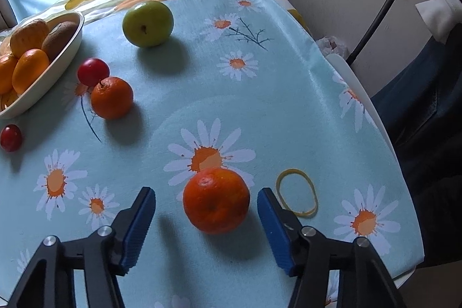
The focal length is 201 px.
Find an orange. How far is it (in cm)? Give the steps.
Location: (216, 199)
Opposite edges: (183, 205), (249, 195)
Size in pixels = sqrt((249 - 183)**2 + (205 - 195)**2) = 67 px
True size ~ 3.7 cm
Distance = focal length * true size / size in pixels = 201 * 3.7 / 67 = 11.1 cm
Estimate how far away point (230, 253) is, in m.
0.114
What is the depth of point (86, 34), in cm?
22.9
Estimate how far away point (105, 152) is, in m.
0.149
